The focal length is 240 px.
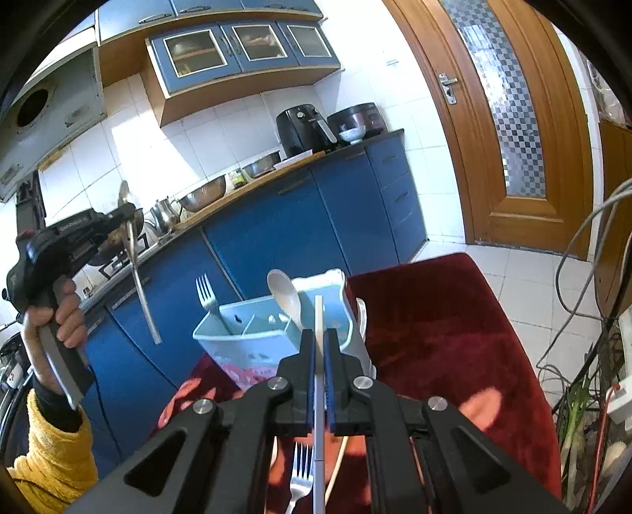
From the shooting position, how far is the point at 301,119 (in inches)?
40.38

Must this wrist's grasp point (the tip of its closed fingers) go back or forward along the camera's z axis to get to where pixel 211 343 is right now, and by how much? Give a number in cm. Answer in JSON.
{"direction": "forward", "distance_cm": 12.8}

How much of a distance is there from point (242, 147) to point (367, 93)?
33.72 inches

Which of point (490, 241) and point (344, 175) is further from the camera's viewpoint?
point (490, 241)

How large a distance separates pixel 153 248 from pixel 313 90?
5.137 feet

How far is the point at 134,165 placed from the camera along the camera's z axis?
0.83 m

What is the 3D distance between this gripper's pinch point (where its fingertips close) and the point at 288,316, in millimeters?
140

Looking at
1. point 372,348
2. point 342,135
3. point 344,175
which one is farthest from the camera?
point 342,135

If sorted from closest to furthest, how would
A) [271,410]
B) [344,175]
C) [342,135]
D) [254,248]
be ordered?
1. [271,410]
2. [254,248]
3. [344,175]
4. [342,135]

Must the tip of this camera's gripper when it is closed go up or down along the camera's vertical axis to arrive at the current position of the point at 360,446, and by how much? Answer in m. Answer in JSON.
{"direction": "down", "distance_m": 0.147}

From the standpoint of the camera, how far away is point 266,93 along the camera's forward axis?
1185 millimetres

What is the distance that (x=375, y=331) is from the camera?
0.36 meters

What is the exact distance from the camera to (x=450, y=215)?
1.35 m

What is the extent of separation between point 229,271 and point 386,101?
4.348ft

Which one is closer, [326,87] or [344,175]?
[344,175]

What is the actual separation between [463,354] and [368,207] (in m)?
0.98

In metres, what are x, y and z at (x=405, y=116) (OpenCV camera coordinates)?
(0.526, -0.941, 1.154)

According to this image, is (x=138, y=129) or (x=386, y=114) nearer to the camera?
(x=138, y=129)

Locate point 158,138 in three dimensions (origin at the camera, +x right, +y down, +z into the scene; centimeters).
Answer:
(-79.2, -68.1, 88.3)

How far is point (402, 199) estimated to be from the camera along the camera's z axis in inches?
52.30

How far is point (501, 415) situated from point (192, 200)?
986 millimetres

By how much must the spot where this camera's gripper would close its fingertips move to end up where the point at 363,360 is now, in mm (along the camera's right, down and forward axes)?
(51, 60, 128)

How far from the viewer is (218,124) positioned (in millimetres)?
1065

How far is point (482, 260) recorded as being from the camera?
1185 mm

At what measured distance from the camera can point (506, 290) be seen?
932 millimetres

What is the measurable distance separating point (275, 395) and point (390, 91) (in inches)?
62.70

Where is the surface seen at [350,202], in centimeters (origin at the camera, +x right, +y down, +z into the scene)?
(15.1, -32.3, 104.9)
